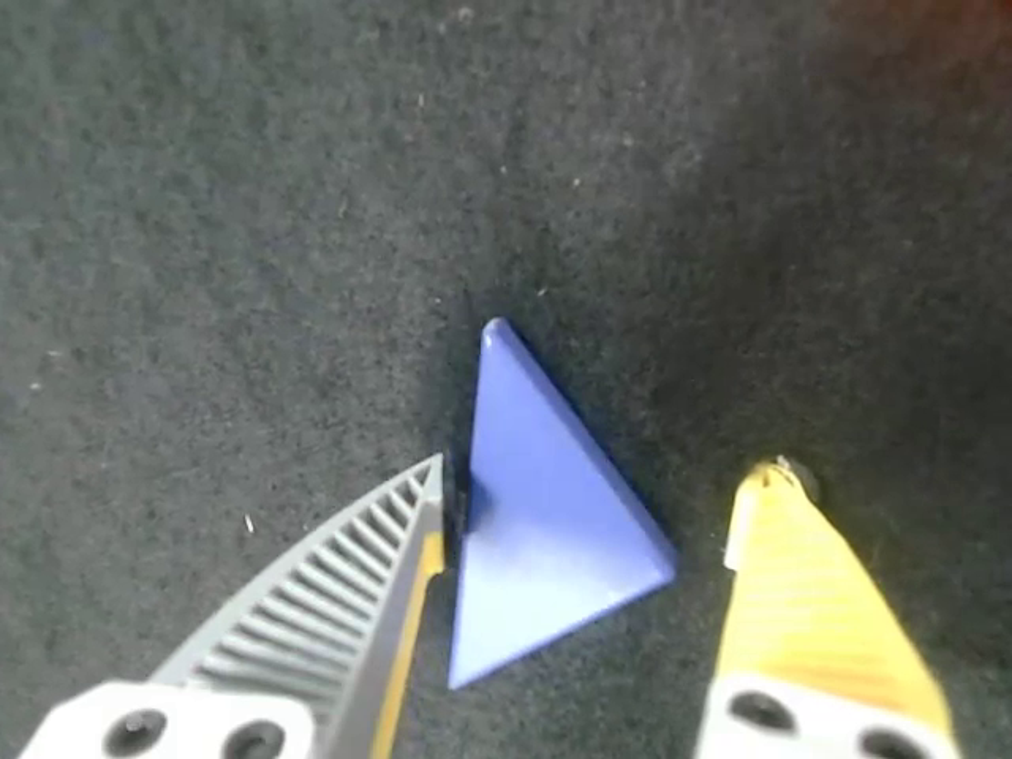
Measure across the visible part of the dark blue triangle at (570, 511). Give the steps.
Actual size ≈ 3.0 cm
Edge pixels: (469, 502), (655, 520)
Size in the image = √((655 − 469)² + (520 − 502)²) = 187 px
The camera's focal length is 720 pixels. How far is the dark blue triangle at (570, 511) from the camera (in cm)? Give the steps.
Depth = focal length × actual size / size in the image = 720 × 3.0 / 187 = 11.6 cm
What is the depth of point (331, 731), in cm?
7.2
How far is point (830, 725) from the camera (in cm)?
6.9
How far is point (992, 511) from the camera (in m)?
0.110
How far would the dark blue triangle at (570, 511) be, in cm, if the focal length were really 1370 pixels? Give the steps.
Depth = focal length × actual size / size in the image = 1370 × 3.0 / 187 = 22.0 cm
